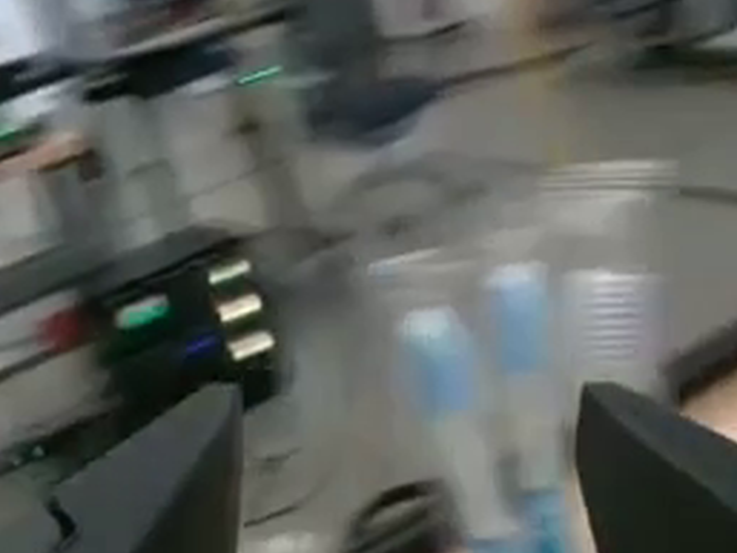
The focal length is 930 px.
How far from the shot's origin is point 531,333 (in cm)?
24.9

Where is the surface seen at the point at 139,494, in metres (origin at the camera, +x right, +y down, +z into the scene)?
(-0.019, 0.018, 0.076)

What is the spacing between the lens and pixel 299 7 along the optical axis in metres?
3.391

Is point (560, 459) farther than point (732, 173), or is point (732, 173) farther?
point (732, 173)

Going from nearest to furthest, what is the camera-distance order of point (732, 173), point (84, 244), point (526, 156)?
point (84, 244) < point (732, 173) < point (526, 156)

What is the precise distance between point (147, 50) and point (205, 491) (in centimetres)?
314.0

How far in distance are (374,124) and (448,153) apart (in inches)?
37.69

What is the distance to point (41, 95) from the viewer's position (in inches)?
113.35

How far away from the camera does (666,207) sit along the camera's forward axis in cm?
324.7

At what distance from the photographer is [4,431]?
2.772 metres

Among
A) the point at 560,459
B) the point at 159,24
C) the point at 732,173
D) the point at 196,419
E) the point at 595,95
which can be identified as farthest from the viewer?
the point at 595,95

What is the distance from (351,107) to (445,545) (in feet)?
10.662

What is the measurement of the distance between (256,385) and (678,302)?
3.889ft

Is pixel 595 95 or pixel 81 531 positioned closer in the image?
pixel 81 531

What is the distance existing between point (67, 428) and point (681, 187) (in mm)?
2264

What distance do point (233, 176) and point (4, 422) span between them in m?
1.332

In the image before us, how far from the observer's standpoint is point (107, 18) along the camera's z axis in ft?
9.845

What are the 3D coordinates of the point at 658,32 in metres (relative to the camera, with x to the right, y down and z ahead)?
(1.479, -1.254, 4.809)

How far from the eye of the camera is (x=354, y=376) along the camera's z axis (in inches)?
102.97

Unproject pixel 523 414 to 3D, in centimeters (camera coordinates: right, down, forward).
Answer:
(4.1, 3.7, 25.4)

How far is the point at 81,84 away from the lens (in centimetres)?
301.3

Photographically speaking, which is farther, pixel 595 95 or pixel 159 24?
pixel 595 95

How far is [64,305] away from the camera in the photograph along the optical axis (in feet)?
8.346
